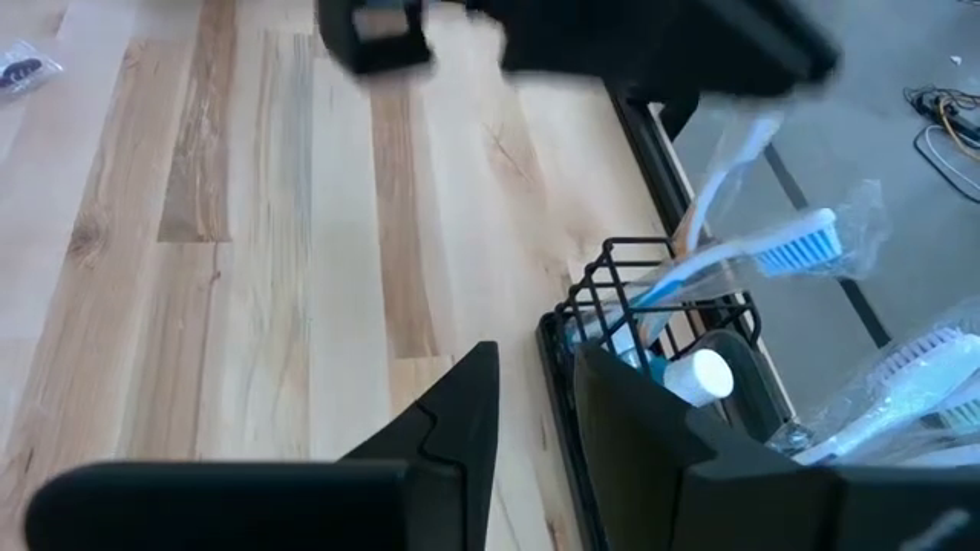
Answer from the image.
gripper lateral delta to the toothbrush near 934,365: 11.9 centimetres right
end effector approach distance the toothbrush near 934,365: 3.0 centimetres
